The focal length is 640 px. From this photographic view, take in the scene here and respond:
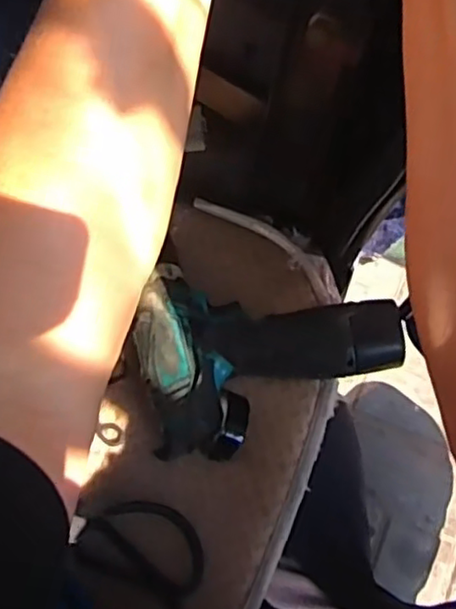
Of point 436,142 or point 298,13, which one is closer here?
point 436,142

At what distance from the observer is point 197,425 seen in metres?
0.469

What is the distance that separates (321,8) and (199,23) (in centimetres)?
11.2

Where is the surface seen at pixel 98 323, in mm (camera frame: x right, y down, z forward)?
(-55, 8, 274)

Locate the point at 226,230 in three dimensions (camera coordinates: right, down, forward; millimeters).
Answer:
(-1, -64, 555)

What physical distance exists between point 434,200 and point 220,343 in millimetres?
269

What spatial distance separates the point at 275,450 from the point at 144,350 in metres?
0.123

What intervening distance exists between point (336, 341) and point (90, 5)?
0.302 metres

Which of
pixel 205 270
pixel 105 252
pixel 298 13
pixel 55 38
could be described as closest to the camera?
pixel 55 38

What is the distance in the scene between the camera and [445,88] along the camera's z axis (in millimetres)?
233

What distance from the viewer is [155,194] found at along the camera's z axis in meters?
0.270

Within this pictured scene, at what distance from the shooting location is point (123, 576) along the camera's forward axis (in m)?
0.441

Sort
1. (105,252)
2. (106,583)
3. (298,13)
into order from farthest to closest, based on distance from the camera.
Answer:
(106,583), (298,13), (105,252)

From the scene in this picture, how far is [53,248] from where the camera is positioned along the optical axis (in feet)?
0.825

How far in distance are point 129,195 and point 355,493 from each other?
0.490 metres

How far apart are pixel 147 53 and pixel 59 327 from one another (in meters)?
0.114

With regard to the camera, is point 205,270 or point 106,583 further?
point 205,270

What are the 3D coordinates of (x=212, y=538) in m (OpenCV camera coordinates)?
(-0.011, 0.164, 0.461)

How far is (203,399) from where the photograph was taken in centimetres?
47.0

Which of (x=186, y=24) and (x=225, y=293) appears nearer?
(x=186, y=24)

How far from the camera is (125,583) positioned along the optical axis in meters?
0.439

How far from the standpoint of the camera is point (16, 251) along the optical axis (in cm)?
24.9

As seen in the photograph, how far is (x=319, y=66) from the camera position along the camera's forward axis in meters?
0.377
